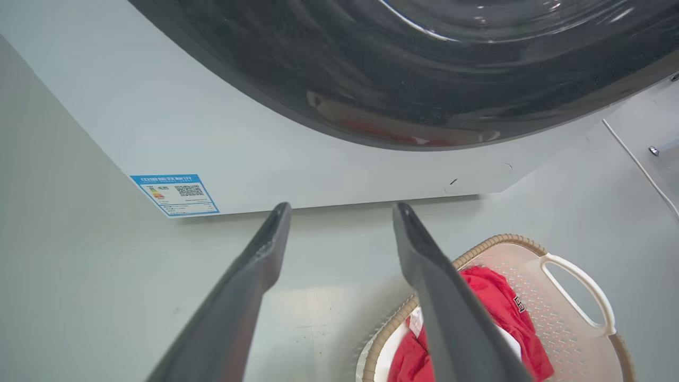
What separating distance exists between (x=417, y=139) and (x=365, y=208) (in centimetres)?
28.2

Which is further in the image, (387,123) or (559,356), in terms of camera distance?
(559,356)

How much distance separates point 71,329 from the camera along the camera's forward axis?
0.319 m

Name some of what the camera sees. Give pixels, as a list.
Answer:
- basket (562, 297)

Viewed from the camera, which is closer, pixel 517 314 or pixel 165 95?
pixel 165 95

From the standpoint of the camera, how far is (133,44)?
0.167m

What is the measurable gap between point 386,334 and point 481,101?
23.6 cm

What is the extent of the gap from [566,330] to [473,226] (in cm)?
26.5

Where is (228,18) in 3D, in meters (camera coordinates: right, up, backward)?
(-0.062, 0.101, -0.139)

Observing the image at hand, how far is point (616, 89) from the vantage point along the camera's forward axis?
23.9 cm

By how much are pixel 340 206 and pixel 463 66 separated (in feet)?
1.092

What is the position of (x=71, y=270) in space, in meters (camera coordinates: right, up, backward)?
(-0.386, -0.097, -0.351)

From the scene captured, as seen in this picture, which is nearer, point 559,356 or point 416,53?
point 416,53

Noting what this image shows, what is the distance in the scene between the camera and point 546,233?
60.7cm

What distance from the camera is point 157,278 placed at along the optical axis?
37.5 cm

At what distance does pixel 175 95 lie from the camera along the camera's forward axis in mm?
208

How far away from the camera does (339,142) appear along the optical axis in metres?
0.290

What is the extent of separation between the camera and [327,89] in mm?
187
